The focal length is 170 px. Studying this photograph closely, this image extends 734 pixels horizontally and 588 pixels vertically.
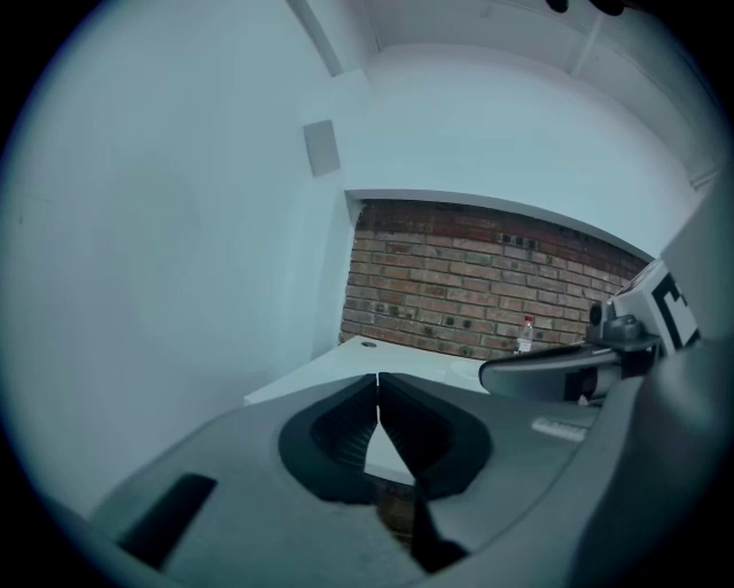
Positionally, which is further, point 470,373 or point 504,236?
point 504,236

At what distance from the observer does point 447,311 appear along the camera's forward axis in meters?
0.713

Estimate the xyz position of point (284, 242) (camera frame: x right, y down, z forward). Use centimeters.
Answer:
(-32.7, -19.3, 61.0)

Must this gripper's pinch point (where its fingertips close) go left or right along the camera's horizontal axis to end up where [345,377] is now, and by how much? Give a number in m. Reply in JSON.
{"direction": "left", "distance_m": 0.073}

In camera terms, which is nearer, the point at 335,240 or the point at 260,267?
the point at 260,267

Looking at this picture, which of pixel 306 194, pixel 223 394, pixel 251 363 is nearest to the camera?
pixel 223 394

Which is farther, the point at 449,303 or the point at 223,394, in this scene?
the point at 449,303

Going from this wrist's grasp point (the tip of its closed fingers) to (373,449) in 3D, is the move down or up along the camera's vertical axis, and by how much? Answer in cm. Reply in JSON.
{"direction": "down", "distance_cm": 18.2}

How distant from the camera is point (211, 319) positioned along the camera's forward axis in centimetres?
38.0

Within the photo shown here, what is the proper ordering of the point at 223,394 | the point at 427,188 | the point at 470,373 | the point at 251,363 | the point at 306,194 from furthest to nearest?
the point at 306,194 > the point at 427,188 > the point at 251,363 > the point at 223,394 > the point at 470,373

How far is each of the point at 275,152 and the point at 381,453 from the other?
849mm

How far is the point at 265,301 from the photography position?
562 mm

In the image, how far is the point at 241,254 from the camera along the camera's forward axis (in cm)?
44.6

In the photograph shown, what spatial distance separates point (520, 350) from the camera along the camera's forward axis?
1.768ft

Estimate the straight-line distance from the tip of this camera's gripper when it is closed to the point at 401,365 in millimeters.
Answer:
482

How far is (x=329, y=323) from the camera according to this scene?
0.770 meters

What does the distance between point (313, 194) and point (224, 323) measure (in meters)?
0.614

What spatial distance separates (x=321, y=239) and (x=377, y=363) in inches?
20.24

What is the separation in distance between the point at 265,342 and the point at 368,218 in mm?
723

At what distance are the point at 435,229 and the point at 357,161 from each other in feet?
1.574

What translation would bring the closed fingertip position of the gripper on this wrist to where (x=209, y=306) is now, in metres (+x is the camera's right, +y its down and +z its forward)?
(-0.446, -0.018, 0.260)

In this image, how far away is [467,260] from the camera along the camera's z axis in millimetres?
697

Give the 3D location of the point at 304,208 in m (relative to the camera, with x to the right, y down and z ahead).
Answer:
(-0.283, -0.364, 0.673)

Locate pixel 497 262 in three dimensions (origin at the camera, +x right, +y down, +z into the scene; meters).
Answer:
(0.557, -0.135, 0.658)

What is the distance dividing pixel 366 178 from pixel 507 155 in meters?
0.634

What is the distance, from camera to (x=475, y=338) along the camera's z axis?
0.674 metres

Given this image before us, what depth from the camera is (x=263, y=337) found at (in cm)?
56.5
